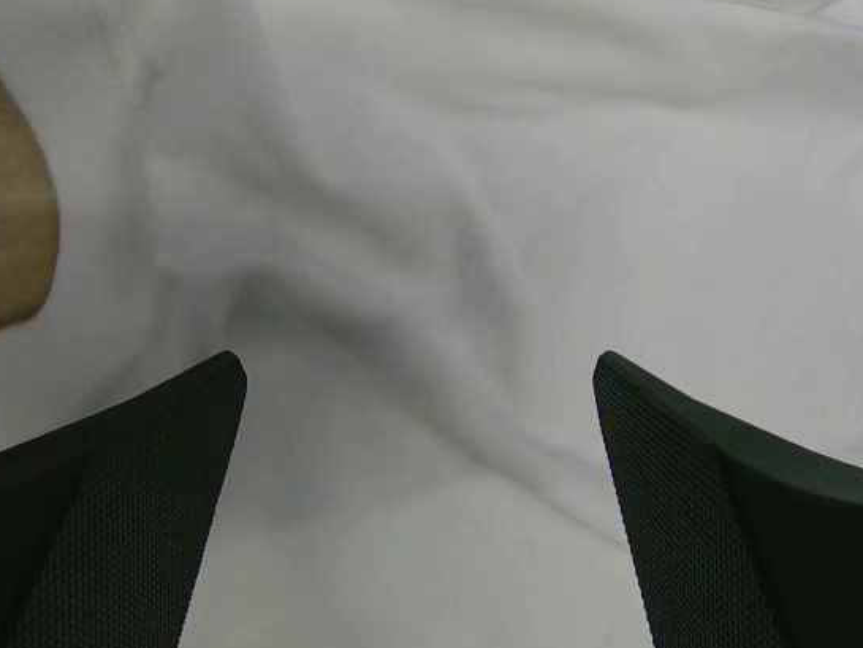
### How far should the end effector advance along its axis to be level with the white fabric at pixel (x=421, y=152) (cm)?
6.7 cm

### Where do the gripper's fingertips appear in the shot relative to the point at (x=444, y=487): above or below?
above

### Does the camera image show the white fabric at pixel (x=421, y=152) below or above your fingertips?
above

